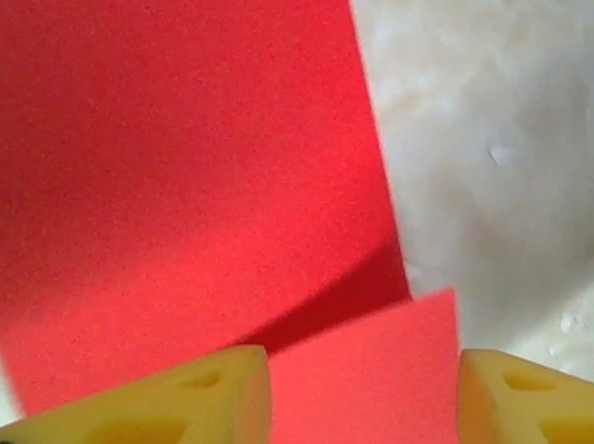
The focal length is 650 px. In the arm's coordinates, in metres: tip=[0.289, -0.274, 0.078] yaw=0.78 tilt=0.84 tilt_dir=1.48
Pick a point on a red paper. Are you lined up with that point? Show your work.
Red paper: pixel (133, 94)
Going straight down, the gripper lands at: (175, 307)
Gap right in the picture ~ -0.011 m
Gap up in the picture ~ 0.046 m
Picture right, in the arm's axes = (cos(yaw), sin(yaw)) = (cos(0.78), sin(0.78)) = (0.711, 0.703)
Picture up, in the arm's axes = (-sin(yaw), cos(yaw)) = (-0.703, 0.711)
Move = gap right * picture right + gap up * picture up = -0.011 * (0.711, 0.703) + 0.046 * (-0.703, 0.711) = (-0.040, 0.025) m
Target = tip + move = (0.289, -0.274) + (-0.040, 0.025) = (0.249, -0.249) m
Distance to move = sqrt((-0.040)**2 + 0.025**2) = 0.047 m
Lined up (within 0.02 m)? 0.047 >= 0.02, so no
